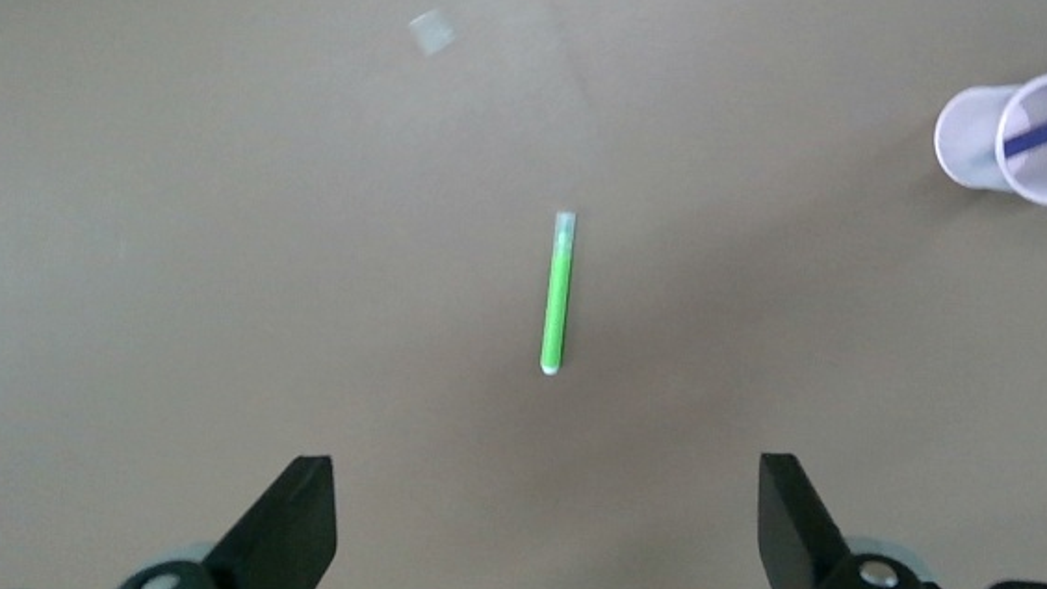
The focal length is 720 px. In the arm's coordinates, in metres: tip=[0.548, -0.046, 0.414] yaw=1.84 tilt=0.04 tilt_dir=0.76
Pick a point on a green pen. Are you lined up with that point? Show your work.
Green pen: at (565, 222)
Spot straight below the gripper: (571, 211)
Error right in the picture ≈ -0.006 m
Error up in the picture ≈ -0.009 m
Picture right, in the arm's axes = (cos(yaw), sin(yaw)) = (cos(1.84), sin(1.84)) = (-0.266, 0.964)
Picture up, in the arm's axes = (-sin(yaw), cos(yaw)) = (-0.964, -0.266)
Move = error right * picture right + error up * picture up = -0.006 * (-0.266, 0.964) + (-0.009) * (-0.964, -0.266) = (0.010, -0.003) m
Goal = tip + move = (0.548, -0.046) + (0.010, -0.003) = (0.558, -0.049) m
Distance to move = sqrt(0.010^2 + (-0.003)^2) = 0.010 m
Lined up (within 0.02 m)? 0.010 < 0.02, so yes
